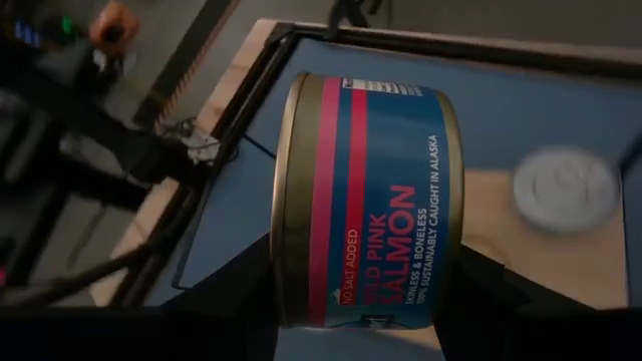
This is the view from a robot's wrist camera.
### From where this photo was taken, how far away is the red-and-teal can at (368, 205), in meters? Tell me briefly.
The red-and-teal can at (368, 205) appears at a camera distance of 0.073 meters.

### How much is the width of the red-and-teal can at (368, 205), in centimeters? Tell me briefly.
To grasp the red-and-teal can at (368, 205), the gripper must open about 4.4 centimeters.

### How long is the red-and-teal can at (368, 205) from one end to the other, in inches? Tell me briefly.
The overall length of the red-and-teal can at (368, 205) works out to 2.6 inches.

